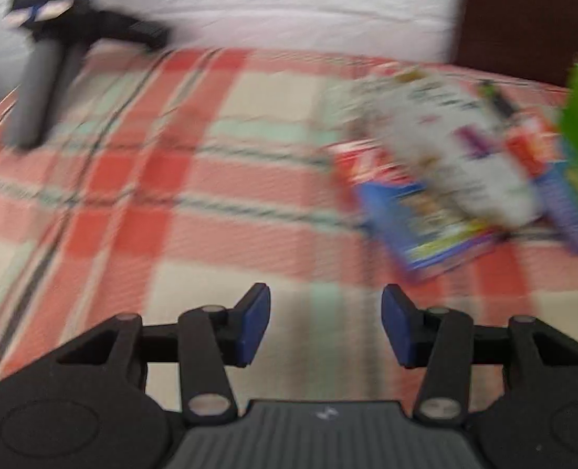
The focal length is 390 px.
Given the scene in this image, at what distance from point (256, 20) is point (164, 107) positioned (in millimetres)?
157

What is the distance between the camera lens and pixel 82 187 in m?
0.242

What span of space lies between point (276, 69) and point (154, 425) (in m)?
0.333

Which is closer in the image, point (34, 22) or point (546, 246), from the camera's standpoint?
point (546, 246)

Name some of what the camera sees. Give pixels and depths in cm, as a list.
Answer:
- packets (445, 172): 19.3 cm
- tabletop (151, 178): 24.0 cm

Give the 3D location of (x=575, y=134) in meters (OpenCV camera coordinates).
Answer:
(0.224, -0.075, 0.242)

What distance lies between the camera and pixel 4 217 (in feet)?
0.745

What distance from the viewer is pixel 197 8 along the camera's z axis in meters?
0.363

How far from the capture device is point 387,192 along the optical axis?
8.34 inches

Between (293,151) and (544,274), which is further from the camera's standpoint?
(293,151)

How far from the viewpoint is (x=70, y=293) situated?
19.1cm

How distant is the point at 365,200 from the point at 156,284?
119mm

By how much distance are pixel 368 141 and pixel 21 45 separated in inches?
19.17

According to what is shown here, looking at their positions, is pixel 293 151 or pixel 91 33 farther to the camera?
pixel 91 33

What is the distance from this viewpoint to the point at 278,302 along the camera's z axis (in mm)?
188

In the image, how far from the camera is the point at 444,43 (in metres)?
0.359

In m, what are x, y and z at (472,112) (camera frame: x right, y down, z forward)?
(0.104, -0.069, 0.198)

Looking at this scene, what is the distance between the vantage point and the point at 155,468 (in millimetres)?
48
